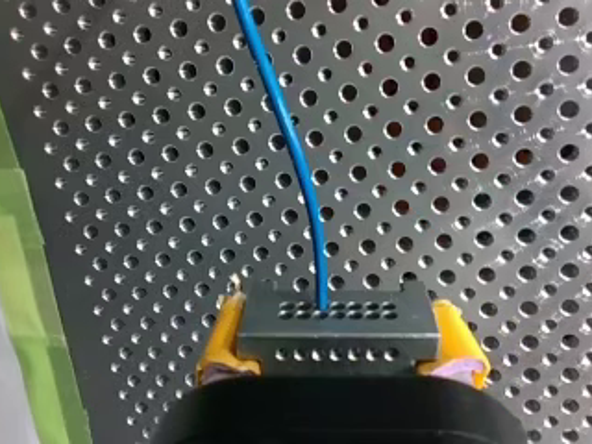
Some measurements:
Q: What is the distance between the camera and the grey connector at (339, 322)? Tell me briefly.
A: Estimated at 4.3 in.
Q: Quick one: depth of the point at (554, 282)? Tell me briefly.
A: Close to 11.0 in.
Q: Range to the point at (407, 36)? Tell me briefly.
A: The camera is 10.2 in from the point at (407, 36).
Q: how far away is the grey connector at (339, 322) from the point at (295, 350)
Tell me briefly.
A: Straight line: 0.4 in.
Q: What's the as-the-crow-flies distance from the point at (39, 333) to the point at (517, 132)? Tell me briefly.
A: 12.3 in or so.
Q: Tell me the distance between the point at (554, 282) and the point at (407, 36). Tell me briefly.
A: It comes to 5.7 in.
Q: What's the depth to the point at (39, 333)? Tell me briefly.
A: 14.5 in.
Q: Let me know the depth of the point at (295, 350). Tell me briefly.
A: About 4.2 in from the camera.
